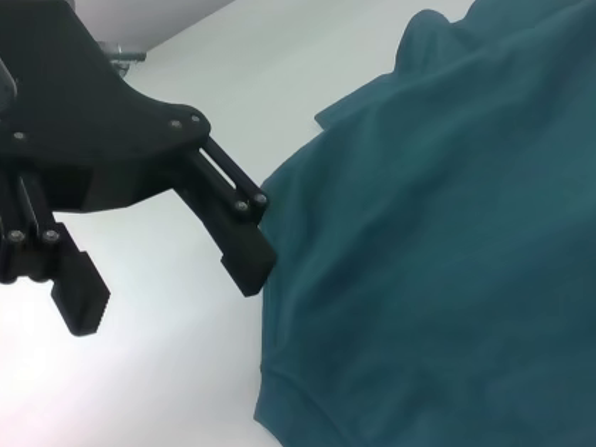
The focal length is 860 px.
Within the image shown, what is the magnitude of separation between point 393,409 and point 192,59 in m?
0.442

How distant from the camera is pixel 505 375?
0.346 m

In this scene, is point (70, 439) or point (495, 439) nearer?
point (495, 439)

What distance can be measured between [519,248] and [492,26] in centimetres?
19.9

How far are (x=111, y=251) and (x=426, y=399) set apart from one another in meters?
0.262

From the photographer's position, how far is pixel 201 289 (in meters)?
0.477

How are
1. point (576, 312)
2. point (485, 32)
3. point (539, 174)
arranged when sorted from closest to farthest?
1. point (576, 312)
2. point (539, 174)
3. point (485, 32)

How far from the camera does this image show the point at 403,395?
360 mm

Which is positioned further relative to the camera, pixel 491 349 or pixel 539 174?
pixel 539 174

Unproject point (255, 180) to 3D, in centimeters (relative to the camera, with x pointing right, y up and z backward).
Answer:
(-2.7, 2.7, -53.7)

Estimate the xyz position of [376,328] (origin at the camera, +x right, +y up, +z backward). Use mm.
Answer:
(35, -47, -392)

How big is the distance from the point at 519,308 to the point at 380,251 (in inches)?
3.18

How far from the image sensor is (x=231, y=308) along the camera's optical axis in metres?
0.455

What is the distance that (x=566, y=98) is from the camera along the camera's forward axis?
0.453 metres

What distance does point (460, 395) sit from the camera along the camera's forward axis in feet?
1.145

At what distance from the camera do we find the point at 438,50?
1.762 feet

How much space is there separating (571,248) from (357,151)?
137mm

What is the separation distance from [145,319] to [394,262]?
14.8cm

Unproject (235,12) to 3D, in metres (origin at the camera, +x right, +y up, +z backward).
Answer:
(-0.056, 0.188, -0.759)

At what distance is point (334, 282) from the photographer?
418 mm

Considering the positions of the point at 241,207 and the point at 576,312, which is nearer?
the point at 241,207

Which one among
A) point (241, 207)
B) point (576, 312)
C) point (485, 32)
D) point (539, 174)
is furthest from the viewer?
point (485, 32)

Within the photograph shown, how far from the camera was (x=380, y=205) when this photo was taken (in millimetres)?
444
